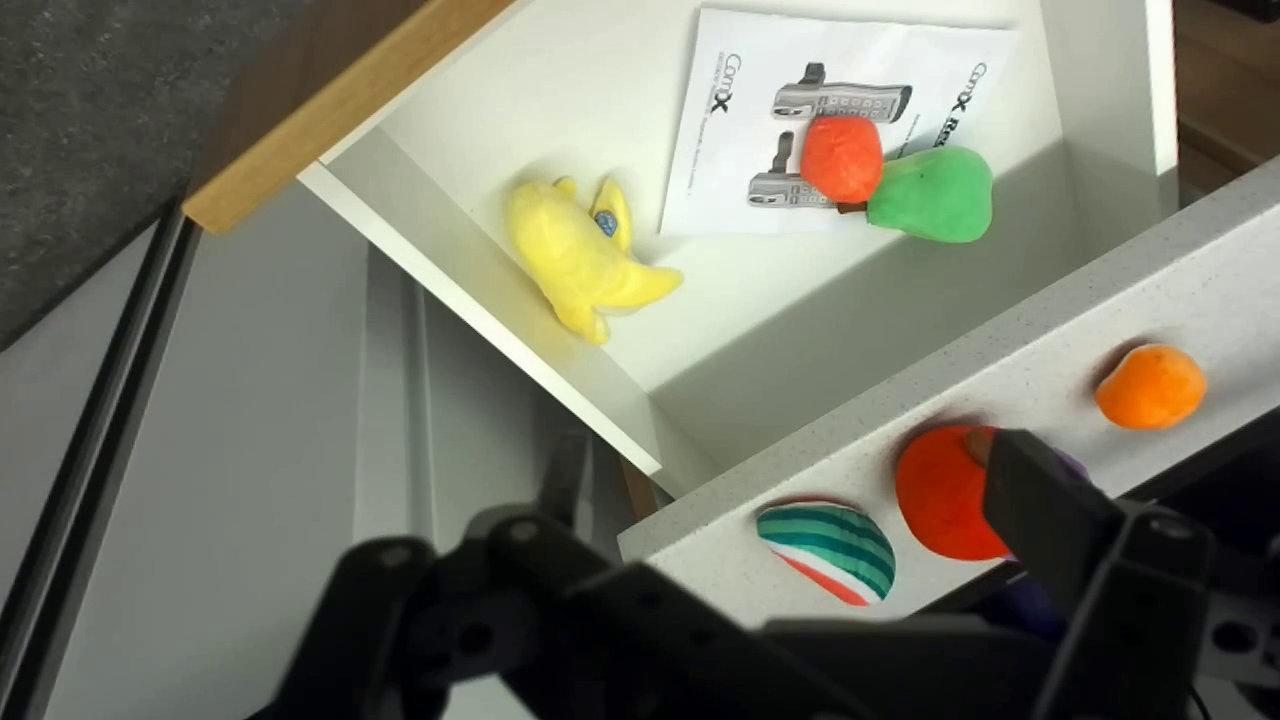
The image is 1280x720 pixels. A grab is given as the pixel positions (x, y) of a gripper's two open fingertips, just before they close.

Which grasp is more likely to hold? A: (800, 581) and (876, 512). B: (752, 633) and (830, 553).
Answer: A

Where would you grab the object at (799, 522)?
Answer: [[795, 585], [876, 508]]

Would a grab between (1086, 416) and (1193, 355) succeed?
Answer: Yes

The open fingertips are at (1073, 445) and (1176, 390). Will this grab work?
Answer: No

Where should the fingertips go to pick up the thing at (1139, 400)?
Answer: [[1099, 425], [1173, 331]]

